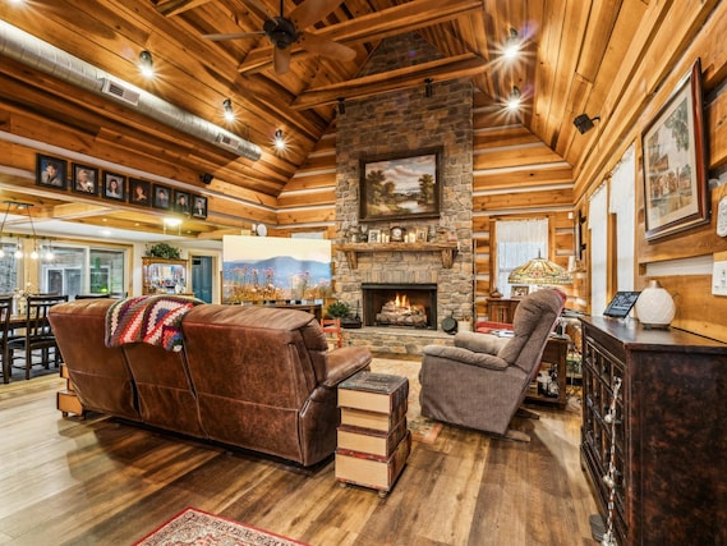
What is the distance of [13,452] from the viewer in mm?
2476

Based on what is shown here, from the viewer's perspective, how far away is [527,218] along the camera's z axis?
5927 mm

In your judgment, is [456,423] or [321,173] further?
[321,173]

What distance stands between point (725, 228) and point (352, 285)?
559 cm

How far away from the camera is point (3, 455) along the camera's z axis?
7.94 feet

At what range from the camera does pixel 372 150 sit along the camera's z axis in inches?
263

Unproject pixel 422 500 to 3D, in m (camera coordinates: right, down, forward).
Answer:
(0.32, 1.25, 2.07)

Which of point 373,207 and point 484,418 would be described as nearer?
point 484,418

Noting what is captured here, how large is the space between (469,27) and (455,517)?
4875mm

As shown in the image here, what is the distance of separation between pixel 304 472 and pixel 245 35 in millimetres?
3460

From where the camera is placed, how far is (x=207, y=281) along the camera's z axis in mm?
11547

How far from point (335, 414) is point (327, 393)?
216 millimetres

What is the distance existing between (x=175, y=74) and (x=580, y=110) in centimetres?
461

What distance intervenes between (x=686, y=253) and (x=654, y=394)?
32.0 inches

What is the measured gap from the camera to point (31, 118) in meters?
3.70

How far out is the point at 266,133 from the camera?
244 inches

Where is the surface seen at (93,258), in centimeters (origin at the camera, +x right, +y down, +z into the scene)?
(-703, -36, 935)

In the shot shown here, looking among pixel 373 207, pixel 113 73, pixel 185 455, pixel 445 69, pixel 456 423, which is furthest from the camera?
pixel 373 207

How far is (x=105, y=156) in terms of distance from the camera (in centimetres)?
446

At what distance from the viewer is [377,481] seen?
6.84 ft

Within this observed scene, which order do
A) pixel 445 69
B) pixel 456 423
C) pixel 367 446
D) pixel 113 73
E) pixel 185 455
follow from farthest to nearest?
pixel 445 69
pixel 113 73
pixel 456 423
pixel 185 455
pixel 367 446

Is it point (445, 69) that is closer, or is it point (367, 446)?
point (367, 446)

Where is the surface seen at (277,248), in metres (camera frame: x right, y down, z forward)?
(-1.49, -0.42, 6.37)
